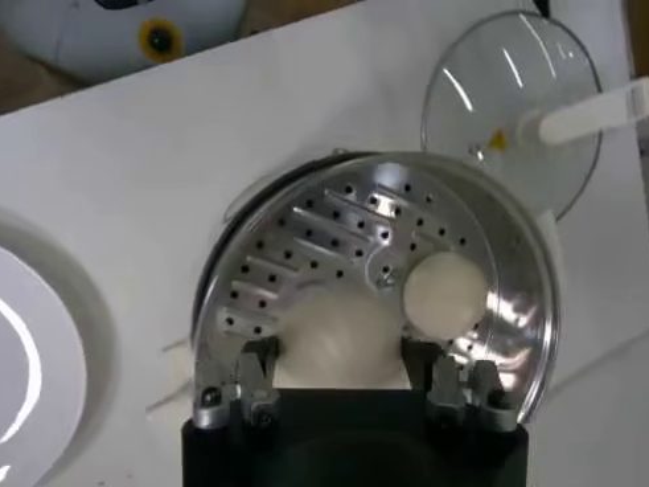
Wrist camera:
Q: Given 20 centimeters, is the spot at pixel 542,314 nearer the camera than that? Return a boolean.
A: False
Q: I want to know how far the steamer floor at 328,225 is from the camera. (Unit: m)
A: 0.367 meters.
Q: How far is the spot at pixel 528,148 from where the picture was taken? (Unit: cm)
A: 56.8 centimeters.
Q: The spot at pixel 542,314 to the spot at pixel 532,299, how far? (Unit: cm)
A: 1.6 centimeters.
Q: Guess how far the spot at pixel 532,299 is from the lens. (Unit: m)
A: 0.382 meters.
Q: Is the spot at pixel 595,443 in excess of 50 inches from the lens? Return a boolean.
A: False
